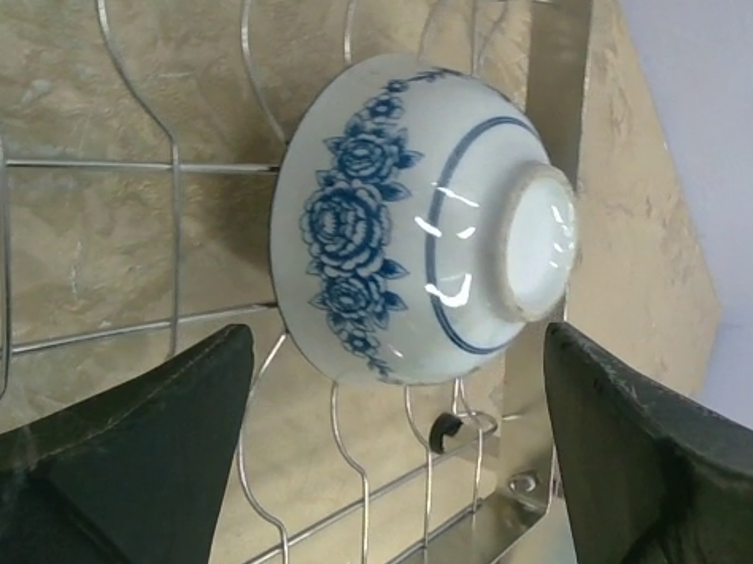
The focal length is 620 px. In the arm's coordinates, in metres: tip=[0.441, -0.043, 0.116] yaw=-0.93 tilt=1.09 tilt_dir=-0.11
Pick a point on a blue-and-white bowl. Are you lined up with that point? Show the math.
Blue-and-white bowl: at (421, 239)
Spot straight below the gripper: (177, 284)
Error right in the picture ≈ 0.019 m
Error up in the picture ≈ 0.021 m
Picture right, in the arm's axes = (cos(yaw), sin(yaw)) = (cos(-0.93), sin(-0.93)) = (0.598, -0.802)
Picture up, in the arm's axes = (-sin(yaw), cos(yaw)) = (0.802, 0.598)
Move = error right × picture right + error up × picture up = 0.019 × (0.598, -0.802) + 0.021 × (0.802, 0.598) = (0.028, -0.003) m
New position = tip + move = (0.441, -0.043) + (0.028, -0.003) = (0.469, -0.046) m
Length of the move = √(0.028² + (-0.003)²) = 0.028 m
Lined up (within 0.02 m)? 0.028 ≥ 0.02, so no
